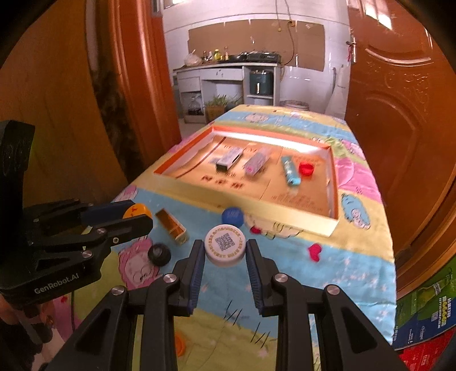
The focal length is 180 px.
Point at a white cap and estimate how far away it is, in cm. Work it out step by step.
Location: (225, 241)
Endpoints: (204, 245), (245, 245)
Span in the image = 245 − 204 = 41 px
Actual span ≈ 2.8 cm
Distance from the camera = focal length × actual span ÷ span in the image = 180 × 2.8 ÷ 41 = 12.3 cm
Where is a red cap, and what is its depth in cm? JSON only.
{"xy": [306, 169], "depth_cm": 31.0}
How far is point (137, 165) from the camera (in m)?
0.368
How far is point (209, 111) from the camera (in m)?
1.888
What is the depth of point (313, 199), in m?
0.248
